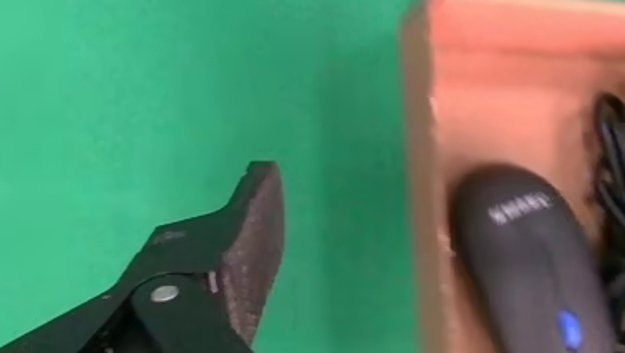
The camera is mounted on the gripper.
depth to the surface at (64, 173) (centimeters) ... 30
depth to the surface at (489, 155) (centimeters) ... 33
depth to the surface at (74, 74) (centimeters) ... 31
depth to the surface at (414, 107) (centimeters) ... 32
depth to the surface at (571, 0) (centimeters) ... 31
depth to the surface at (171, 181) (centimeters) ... 31
